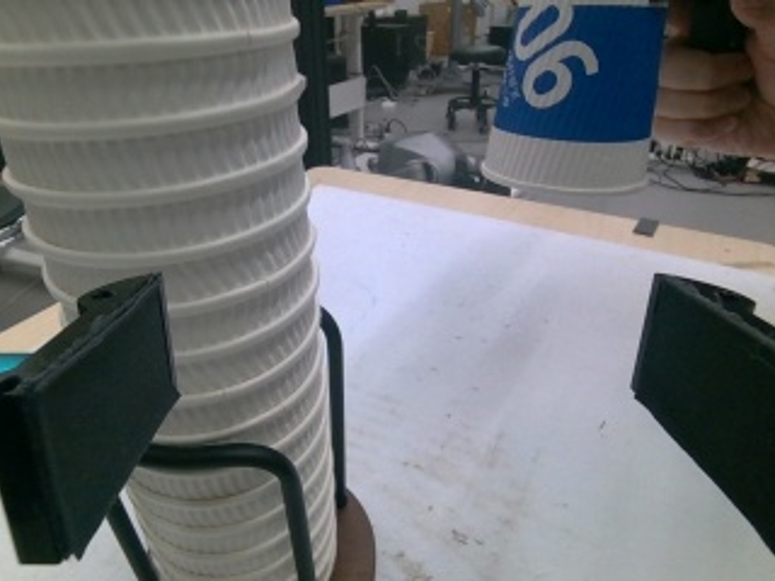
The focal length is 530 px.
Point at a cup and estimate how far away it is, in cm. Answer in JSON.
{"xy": [572, 127], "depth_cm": 22.0}
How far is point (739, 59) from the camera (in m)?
0.275
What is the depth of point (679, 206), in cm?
213.9
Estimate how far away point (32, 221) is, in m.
0.126
